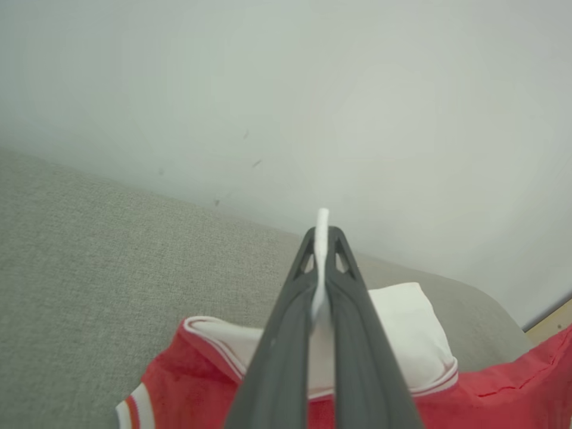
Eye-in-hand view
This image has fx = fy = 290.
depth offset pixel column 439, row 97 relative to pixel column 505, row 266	-31.7 cm
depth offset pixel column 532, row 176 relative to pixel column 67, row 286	38.1 cm
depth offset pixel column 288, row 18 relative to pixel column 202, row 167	-10.3 cm
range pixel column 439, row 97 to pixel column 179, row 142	39.9 cm
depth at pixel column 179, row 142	41.9 cm
